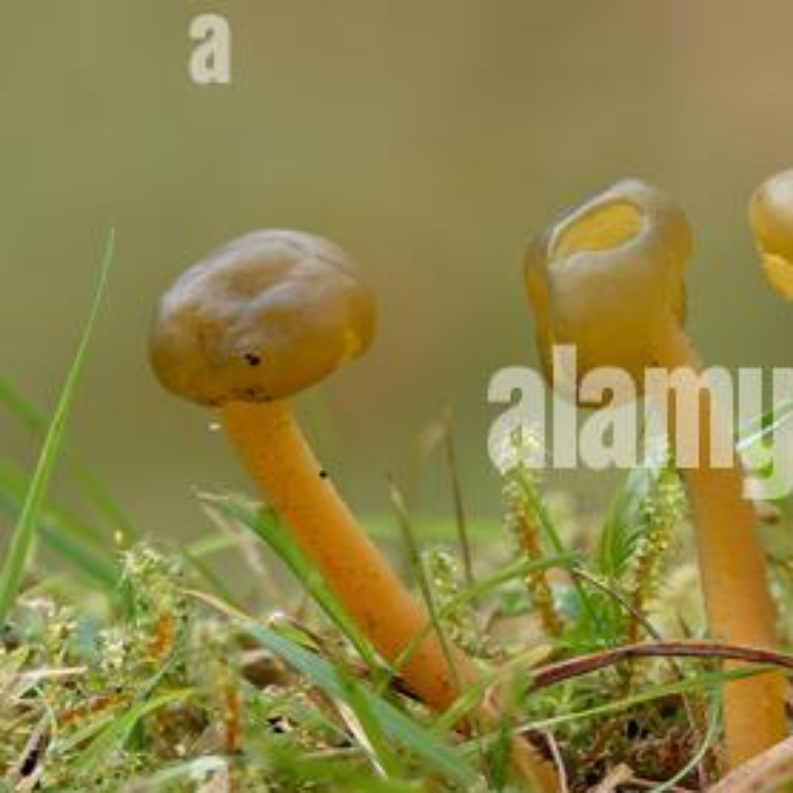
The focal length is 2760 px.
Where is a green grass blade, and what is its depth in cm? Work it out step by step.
Pixel: (295, 566)
Endpoints: (232, 497), (383, 666)
Span in pixels = √((383 − 232)² + (666 − 497)²) = 227 px
True span ≈ 1.7 cm
Depth = focal length × true span / span in pixels = 2760 × 1.7 / 227 = 20.7 cm
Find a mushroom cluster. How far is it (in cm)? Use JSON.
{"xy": [631, 323], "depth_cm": 18.2}
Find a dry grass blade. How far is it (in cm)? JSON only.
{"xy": [694, 654], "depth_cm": 18.9}
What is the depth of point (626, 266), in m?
0.182
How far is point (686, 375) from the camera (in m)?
0.188
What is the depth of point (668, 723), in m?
0.208
